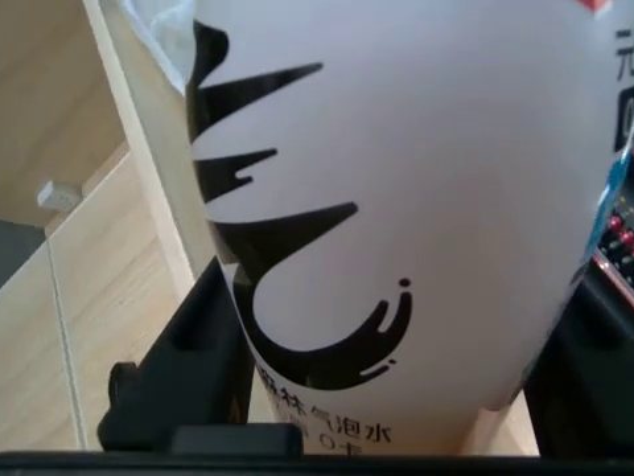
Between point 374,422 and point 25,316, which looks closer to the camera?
point 374,422

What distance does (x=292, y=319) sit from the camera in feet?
0.230

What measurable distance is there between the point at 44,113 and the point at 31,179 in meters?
0.234

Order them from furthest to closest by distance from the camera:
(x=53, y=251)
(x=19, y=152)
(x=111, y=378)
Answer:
(x=19, y=152), (x=53, y=251), (x=111, y=378)

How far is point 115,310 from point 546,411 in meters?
0.313

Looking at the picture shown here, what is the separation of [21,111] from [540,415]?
1229mm

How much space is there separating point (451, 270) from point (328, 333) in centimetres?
2.2

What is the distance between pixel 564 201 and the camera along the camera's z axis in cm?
5.7

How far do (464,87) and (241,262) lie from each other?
0.042 m

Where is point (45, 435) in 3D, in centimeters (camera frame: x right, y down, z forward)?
(-21.7, 15.9, 36.3)

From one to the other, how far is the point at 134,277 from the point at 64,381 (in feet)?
0.380

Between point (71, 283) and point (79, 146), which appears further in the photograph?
point (79, 146)

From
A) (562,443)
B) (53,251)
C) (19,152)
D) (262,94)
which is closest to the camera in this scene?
(262,94)

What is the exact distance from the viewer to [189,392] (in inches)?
2.87

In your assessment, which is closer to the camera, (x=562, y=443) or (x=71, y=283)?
(x=562, y=443)

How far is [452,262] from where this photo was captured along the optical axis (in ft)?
0.196

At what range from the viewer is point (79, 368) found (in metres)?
0.347

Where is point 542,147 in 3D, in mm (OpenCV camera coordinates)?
(28, -11, 52)

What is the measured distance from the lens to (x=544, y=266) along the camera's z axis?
0.062 m

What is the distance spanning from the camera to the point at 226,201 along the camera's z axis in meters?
0.065

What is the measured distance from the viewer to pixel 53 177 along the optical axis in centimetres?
122.3

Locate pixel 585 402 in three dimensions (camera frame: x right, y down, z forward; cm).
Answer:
(4.4, 2.7, 6.7)

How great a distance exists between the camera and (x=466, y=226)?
0.057 m
